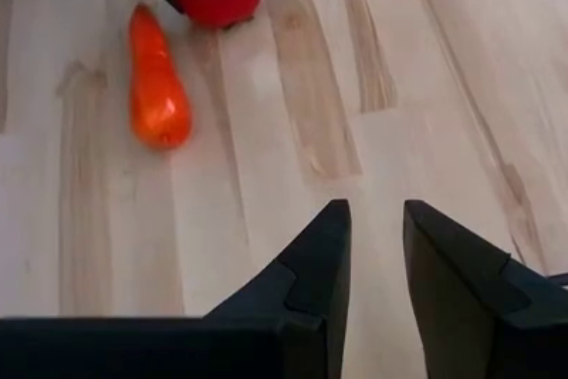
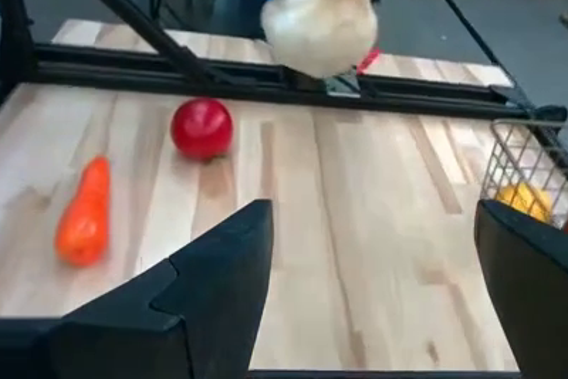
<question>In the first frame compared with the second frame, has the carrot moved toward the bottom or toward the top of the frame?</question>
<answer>toward the top</answer>
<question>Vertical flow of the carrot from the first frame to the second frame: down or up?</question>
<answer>down</answer>
